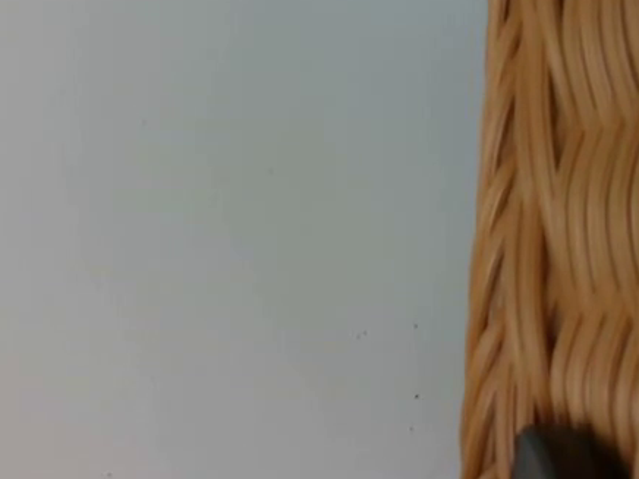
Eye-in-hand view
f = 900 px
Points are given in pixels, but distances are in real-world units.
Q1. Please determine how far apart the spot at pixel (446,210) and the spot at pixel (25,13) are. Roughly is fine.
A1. About 14 centimeters.

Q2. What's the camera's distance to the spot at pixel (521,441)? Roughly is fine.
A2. About 12 centimeters.

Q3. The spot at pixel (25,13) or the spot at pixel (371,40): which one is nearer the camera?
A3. The spot at pixel (25,13).

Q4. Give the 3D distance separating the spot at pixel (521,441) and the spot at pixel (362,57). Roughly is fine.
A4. About 18 centimeters.

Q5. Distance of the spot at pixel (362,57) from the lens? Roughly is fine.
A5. About 28 centimeters.

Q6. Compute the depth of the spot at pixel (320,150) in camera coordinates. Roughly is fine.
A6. About 27 centimeters.

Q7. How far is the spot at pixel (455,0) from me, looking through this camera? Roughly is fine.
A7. About 30 centimeters.

